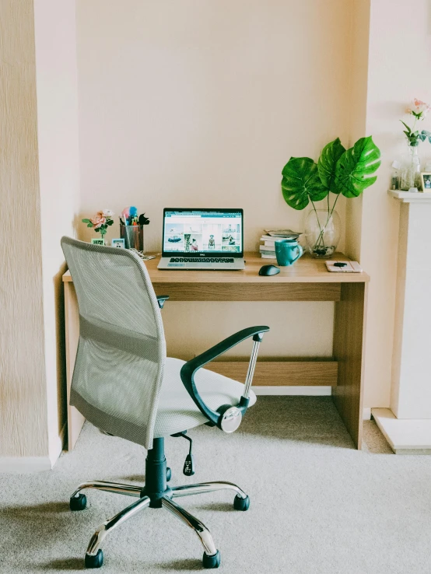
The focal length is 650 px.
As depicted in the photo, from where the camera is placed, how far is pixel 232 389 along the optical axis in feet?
7.19

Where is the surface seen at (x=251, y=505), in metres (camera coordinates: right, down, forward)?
(0.14, 0.83, 2.46)

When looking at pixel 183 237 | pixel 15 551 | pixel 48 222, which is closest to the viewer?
pixel 15 551

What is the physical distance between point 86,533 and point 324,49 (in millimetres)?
2496

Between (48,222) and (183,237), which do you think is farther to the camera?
(183,237)

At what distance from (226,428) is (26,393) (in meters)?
1.02

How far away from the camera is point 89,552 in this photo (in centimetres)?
210

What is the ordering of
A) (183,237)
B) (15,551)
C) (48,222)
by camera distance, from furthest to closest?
(183,237)
(48,222)
(15,551)

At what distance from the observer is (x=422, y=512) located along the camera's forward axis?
2416 millimetres

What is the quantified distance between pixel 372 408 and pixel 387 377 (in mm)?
176

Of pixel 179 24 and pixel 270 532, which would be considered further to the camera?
pixel 179 24

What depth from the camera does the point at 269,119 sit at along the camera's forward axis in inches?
131

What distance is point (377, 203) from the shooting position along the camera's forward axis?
3.12 m

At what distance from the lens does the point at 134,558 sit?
2150 mm

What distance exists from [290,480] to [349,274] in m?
0.92

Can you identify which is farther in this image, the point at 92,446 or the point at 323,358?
the point at 323,358

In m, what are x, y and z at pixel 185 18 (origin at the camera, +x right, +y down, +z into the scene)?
(-0.15, -1.33, 3.21)

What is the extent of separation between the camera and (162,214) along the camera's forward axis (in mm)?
3393

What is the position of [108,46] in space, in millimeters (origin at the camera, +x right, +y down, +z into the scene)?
(-534, -1202, 3230)

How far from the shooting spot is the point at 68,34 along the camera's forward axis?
3.05 meters

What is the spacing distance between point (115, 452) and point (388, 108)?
2022mm

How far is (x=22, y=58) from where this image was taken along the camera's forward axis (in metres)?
2.42

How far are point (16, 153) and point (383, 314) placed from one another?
6.15ft
